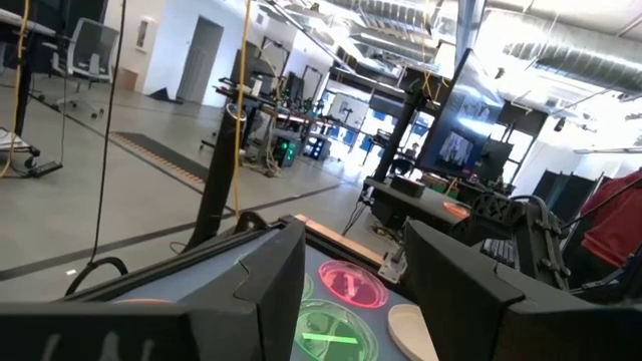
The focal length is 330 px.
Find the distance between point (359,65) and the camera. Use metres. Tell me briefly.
That's 5.30 meters.

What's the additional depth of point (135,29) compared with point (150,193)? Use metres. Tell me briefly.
I'd say 2.76 meters.

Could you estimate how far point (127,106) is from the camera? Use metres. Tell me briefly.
I'd estimate 4.80 meters.

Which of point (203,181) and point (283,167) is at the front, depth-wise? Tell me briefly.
Point (203,181), it seems.

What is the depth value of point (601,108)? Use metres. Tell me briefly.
About 4.27 meters from the camera.

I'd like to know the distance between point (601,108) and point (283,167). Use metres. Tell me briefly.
Roughly 4.39 meters.

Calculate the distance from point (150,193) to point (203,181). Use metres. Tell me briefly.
It's about 0.67 meters.

